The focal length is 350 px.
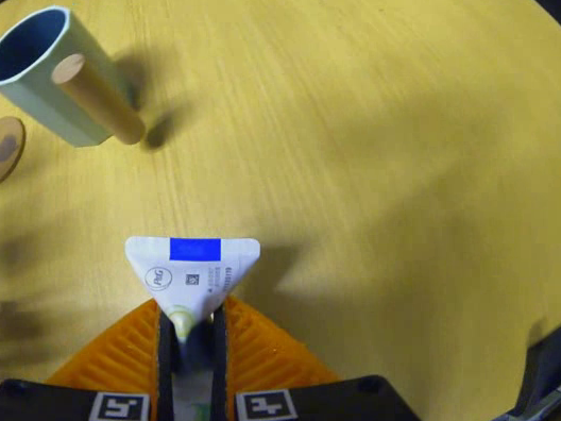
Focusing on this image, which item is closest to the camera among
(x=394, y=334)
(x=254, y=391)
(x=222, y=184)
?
(x=254, y=391)

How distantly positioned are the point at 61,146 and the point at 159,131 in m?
0.099

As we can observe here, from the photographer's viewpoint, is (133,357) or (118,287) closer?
(133,357)

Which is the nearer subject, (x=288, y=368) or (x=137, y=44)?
(x=288, y=368)

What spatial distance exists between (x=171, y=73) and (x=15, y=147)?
0.575 ft

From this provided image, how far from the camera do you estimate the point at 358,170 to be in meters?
0.214

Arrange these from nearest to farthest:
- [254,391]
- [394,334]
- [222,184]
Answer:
[254,391], [394,334], [222,184]

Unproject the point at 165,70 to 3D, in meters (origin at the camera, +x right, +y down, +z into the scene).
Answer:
(-0.095, -0.135, 0.254)

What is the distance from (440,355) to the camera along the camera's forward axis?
17.7cm

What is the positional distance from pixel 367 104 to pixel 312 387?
0.207 metres

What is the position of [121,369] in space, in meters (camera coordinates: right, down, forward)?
(-0.043, 0.057, 0.084)

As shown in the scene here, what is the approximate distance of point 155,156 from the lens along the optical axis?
231mm

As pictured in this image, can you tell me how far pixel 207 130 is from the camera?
9.16 inches

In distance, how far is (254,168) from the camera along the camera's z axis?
0.727ft

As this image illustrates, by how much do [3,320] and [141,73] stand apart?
27.9 centimetres

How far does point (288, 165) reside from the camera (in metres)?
0.220

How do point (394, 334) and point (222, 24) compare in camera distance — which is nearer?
point (394, 334)

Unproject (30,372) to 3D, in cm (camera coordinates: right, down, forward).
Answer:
(-18.0, 16.1, 18.7)

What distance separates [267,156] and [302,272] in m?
0.088

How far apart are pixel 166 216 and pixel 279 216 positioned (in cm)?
7.6

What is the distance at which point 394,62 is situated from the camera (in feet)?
0.769

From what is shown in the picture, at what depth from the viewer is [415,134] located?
0.217 m

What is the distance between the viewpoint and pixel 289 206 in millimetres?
212
